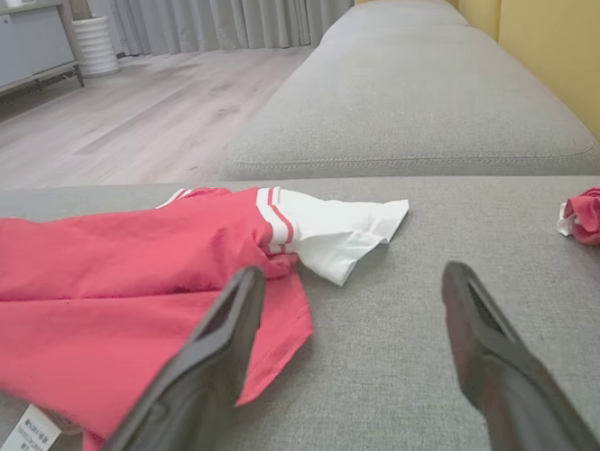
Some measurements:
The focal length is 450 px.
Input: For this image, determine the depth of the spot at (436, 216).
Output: 34.5 centimeters
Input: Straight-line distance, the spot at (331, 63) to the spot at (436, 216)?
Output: 73.5 centimeters
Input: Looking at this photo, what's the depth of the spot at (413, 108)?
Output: 65.4 centimeters
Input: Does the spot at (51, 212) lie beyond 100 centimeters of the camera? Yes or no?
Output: No
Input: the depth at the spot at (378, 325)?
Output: 24.4 centimeters
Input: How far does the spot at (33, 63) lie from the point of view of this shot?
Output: 265.3 centimeters
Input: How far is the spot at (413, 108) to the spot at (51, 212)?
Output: 48.2 centimeters
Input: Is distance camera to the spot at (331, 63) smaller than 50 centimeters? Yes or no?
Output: No
